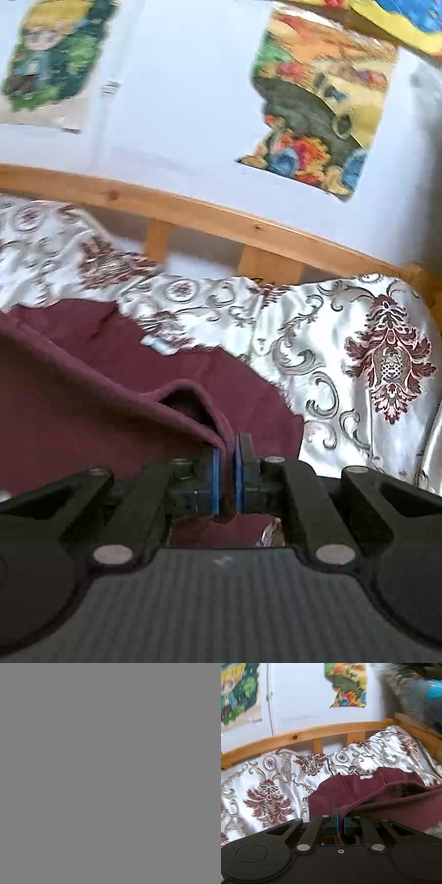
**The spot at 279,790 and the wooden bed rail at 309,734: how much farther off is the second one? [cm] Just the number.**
15.5

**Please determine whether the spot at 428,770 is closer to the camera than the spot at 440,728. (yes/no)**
No

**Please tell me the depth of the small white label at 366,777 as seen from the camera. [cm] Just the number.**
49.6

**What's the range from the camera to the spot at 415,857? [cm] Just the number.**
4.2

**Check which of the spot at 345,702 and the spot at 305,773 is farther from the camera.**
spot at 345,702

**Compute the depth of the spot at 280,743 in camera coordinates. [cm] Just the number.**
55.1

